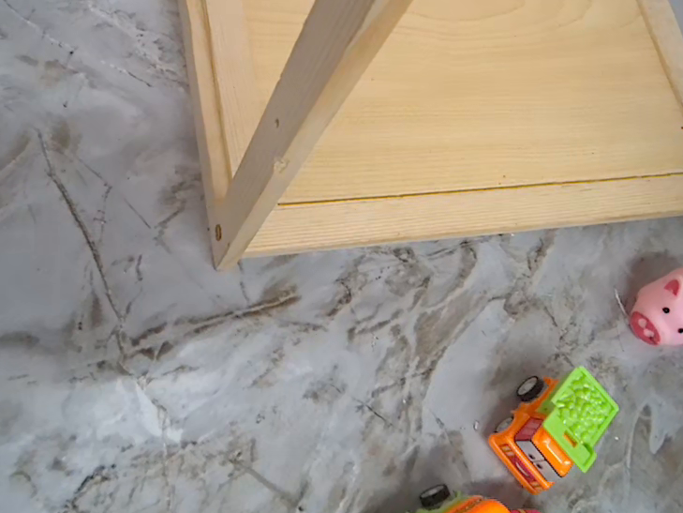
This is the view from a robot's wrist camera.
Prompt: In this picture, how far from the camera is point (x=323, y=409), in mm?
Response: 284 millimeters.

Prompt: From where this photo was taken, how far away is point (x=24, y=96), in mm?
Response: The depth is 271 millimeters.

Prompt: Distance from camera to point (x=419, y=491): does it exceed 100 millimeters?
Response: Yes.

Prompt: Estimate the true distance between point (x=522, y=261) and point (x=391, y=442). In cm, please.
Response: Best guess: 11.6 centimeters.

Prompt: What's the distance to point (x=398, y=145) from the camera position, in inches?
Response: Maybe 12.2 inches.

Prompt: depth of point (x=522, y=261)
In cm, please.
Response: Maybe 34.4 centimeters.

